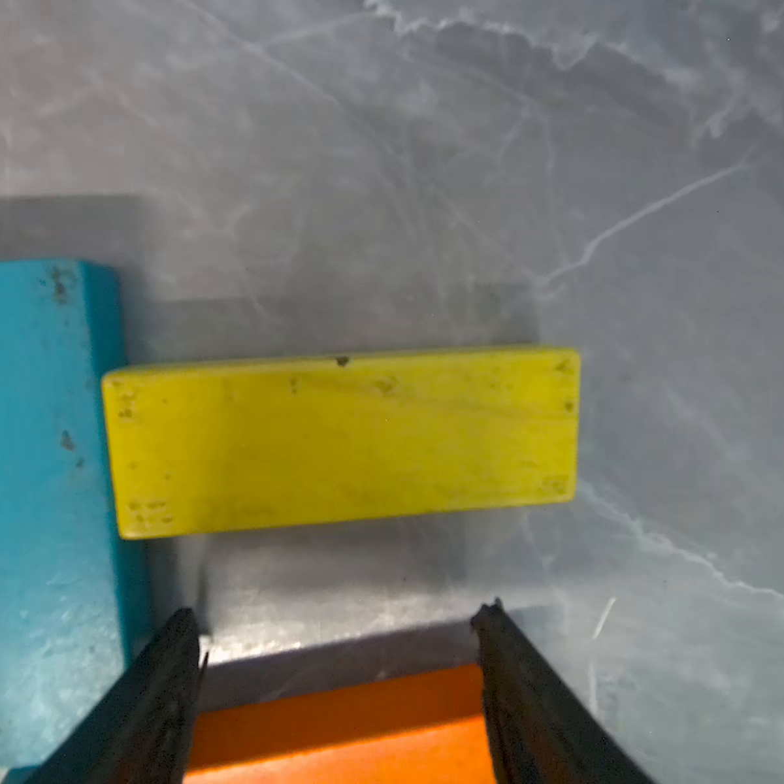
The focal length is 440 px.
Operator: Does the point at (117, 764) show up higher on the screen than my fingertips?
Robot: No
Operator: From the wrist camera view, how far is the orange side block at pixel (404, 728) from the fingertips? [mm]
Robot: Approximately 25 mm
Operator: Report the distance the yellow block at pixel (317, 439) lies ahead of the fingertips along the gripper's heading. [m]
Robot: Approximately 0.007 m
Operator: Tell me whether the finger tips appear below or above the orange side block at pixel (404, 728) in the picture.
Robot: Above
